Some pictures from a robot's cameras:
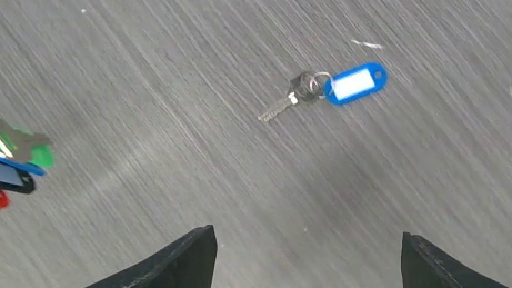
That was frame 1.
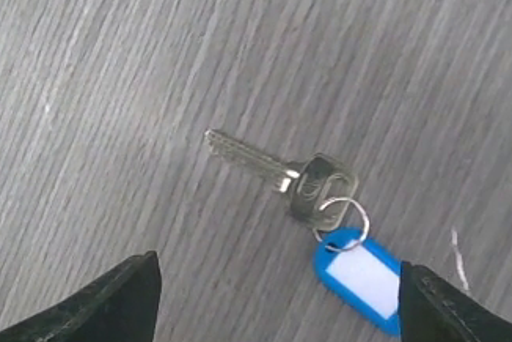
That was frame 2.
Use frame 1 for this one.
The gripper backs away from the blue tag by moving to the left.
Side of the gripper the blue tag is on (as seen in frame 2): right
